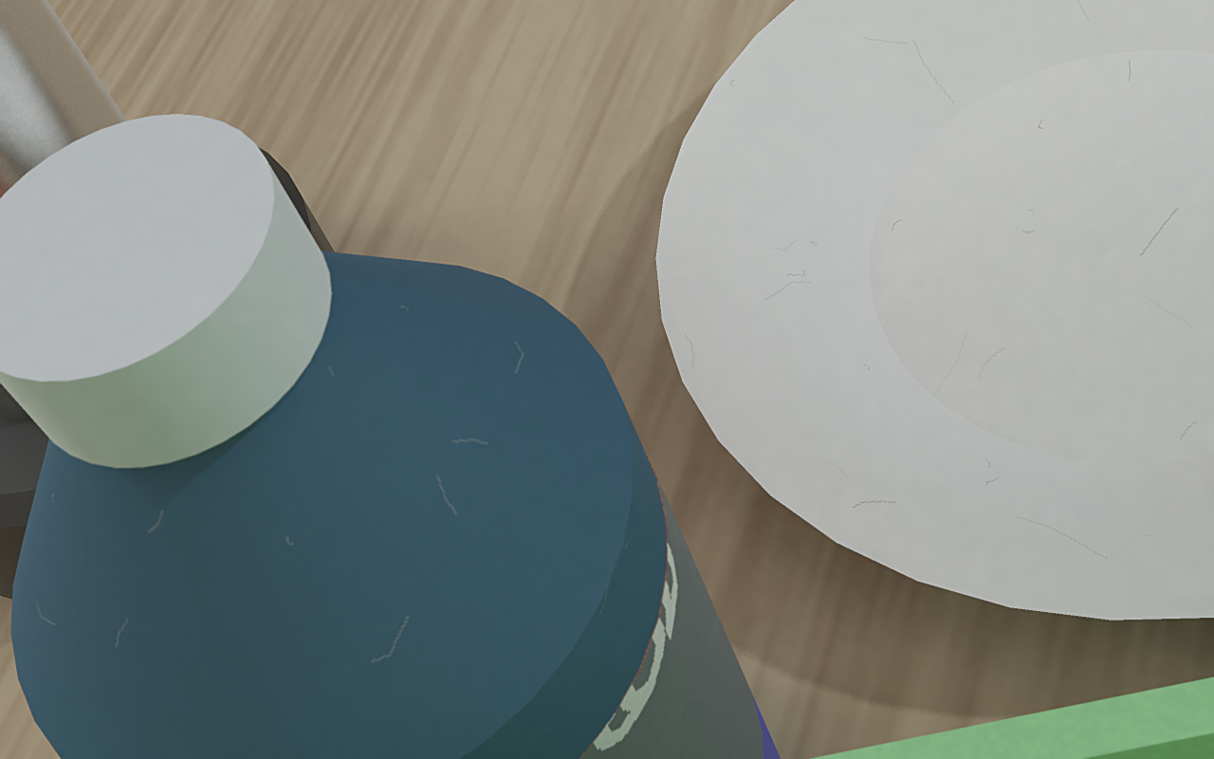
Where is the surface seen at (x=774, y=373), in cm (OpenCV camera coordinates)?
(2.8, -0.1, 30.2)

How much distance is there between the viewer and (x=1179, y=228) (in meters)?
0.31

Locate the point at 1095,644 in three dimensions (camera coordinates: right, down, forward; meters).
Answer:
(0.074, 0.040, 0.273)

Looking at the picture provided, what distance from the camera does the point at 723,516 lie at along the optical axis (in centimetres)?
30.4

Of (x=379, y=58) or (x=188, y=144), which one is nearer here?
(x=188, y=144)

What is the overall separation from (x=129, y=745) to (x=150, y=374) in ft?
0.14

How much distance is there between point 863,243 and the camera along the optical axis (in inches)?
12.78

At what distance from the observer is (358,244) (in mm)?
365

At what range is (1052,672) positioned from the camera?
0.27 metres

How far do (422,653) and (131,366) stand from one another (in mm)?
40

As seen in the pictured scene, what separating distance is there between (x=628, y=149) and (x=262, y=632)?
0.690 feet

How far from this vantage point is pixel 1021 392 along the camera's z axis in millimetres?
298

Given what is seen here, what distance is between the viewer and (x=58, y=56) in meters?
0.28

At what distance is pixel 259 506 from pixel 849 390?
0.510 feet

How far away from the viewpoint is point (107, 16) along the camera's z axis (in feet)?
1.42

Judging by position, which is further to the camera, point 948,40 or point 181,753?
point 948,40

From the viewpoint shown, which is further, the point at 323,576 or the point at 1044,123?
the point at 1044,123
